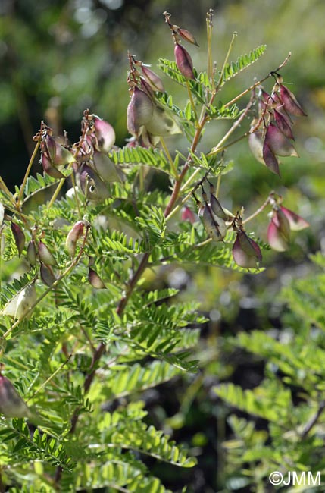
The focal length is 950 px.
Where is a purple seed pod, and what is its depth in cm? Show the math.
Position in the image: (139, 111)
Edge pixels: (135, 136), (142, 90)
Apparent size = sqrt((142 - 135)^2 + (136 - 90)^2) = 47 px
Actual size: about 2.5 cm
Distance from the camera = focal length * actual size / apparent size = 950 * 2.5 / 47 = 50.5 cm
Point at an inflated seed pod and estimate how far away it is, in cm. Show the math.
Position in the image: (74, 237)
Edge pixels: (69, 254), (80, 221)
Apparent size = sqrt((80 - 69)^2 + (254 - 221)^2) = 35 px
Actual size: about 1.9 cm
Distance from the camera = focal length * actual size / apparent size = 950 * 1.9 / 35 = 51.6 cm
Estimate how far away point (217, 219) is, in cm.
50.6
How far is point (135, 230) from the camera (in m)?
0.566
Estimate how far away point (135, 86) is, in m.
0.510
